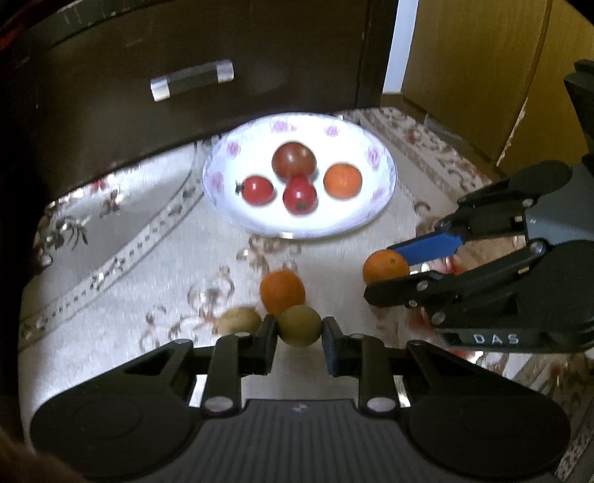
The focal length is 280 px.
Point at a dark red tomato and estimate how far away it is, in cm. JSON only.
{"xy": [256, 190], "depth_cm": 23.3}
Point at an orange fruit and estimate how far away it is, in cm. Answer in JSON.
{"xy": [281, 289], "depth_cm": 18.2}
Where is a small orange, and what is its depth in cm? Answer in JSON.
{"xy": [343, 180], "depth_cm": 23.7}
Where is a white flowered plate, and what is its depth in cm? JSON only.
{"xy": [244, 153], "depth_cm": 28.2}
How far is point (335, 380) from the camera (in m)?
0.172
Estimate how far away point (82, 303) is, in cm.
19.1
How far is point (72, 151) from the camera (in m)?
0.228
